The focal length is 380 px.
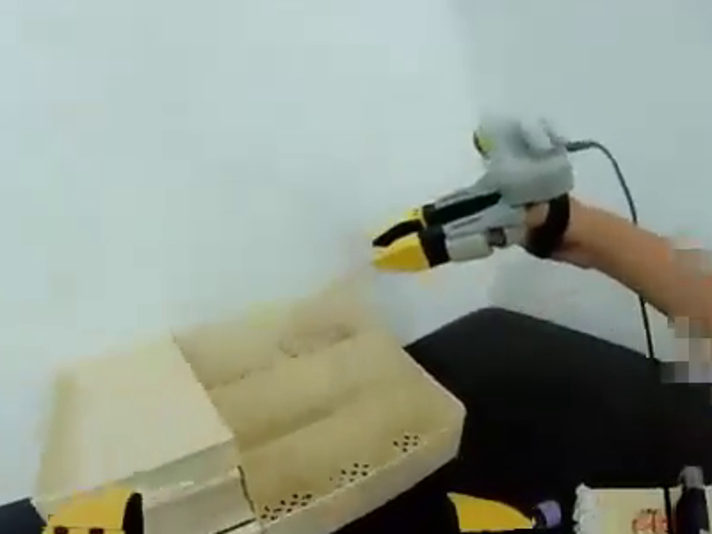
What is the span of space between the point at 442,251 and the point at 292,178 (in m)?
0.220

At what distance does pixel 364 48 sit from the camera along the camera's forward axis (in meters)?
0.476

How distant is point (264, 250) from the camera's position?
1.390ft

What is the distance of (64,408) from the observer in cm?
22.6

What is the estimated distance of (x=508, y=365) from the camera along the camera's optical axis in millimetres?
507

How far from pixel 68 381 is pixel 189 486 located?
203 mm

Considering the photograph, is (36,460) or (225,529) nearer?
(225,529)

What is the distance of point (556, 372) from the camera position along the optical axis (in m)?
0.470

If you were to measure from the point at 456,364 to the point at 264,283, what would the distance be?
0.977 ft

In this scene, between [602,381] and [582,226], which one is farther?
[602,381]

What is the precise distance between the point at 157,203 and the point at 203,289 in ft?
0.350

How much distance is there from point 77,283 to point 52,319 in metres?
0.046

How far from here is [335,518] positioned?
25.8 centimetres

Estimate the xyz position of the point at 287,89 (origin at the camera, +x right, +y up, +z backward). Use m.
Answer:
(-0.072, 0.216, -0.416)

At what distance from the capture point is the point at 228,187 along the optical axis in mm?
388

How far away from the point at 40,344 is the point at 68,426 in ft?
0.429

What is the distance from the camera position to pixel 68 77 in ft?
0.858

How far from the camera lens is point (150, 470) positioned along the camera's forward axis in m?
0.164

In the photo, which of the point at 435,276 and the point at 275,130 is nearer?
the point at 275,130

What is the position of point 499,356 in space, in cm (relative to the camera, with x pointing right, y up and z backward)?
(22.1, -12.6, -53.3)

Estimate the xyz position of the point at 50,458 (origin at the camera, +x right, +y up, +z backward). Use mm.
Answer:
(-196, -119, -161)

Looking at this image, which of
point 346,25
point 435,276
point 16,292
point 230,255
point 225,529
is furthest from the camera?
point 435,276

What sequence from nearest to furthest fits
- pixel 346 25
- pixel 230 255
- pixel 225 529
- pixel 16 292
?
1. pixel 225 529
2. pixel 16 292
3. pixel 230 255
4. pixel 346 25
